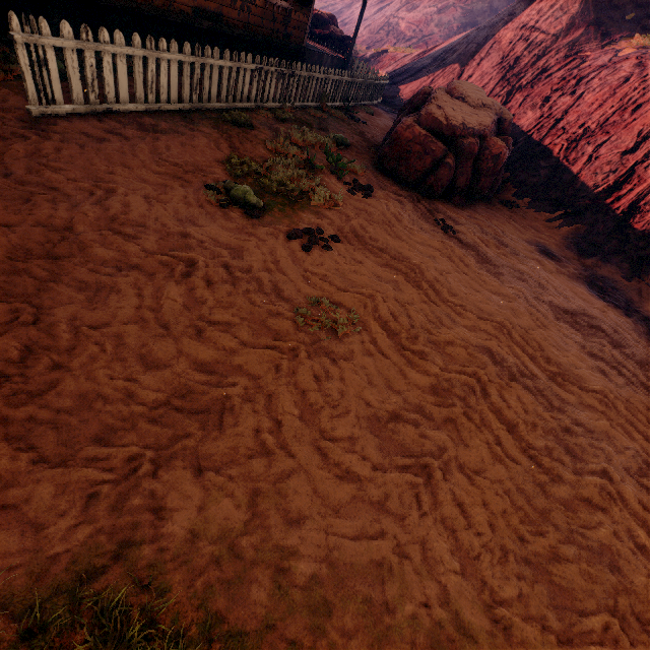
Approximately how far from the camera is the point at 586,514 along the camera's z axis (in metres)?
2.65

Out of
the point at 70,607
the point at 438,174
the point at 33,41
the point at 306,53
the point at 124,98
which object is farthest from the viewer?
the point at 306,53

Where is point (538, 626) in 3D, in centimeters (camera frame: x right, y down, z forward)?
(128, 180, 195)

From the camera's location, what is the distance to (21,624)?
1.30m

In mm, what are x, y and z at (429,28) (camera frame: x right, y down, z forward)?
(11491, -32680, 35875)

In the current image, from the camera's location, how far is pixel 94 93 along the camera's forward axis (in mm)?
4684

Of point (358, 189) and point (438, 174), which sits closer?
point (358, 189)

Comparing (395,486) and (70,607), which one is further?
(395,486)

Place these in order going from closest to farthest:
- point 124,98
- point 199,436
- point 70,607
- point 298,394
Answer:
point 70,607 → point 199,436 → point 298,394 → point 124,98

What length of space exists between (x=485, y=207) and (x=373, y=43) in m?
44.5

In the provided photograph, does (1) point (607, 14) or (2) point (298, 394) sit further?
(1) point (607, 14)

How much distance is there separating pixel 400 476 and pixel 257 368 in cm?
132

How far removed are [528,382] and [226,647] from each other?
11.6ft

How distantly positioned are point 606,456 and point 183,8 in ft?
37.5

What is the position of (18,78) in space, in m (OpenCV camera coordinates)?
(-4.57, -3.68, 4.85)

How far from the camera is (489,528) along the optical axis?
2.27 meters

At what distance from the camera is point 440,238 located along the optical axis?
5891mm

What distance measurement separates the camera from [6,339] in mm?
2072

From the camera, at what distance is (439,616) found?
1805 millimetres

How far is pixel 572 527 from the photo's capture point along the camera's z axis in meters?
2.49

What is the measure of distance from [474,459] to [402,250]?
323cm

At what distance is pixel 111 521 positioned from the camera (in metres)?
1.64

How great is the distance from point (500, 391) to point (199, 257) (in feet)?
11.0
